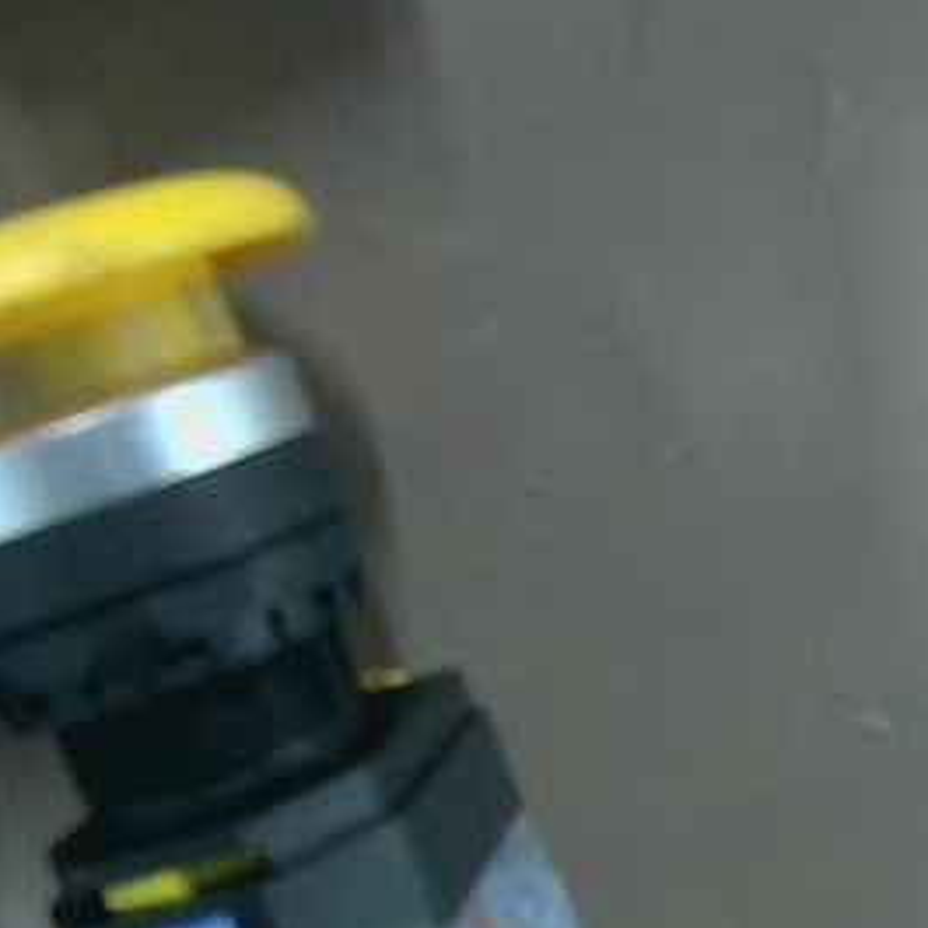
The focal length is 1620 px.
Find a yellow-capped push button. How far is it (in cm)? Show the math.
Position in the image: (61, 309)
Edges: (1, 220), (69, 415)
Span in the image = √((69 - 1)² + (415 - 220)²) = 207 px
Actual span ≈ 1.2 cm
Distance = focal length · actual span / span in the image = 1620 · 1.2 / 207 = 9.4 cm
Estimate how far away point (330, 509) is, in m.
0.114
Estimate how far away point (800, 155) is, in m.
0.140
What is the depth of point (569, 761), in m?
0.149
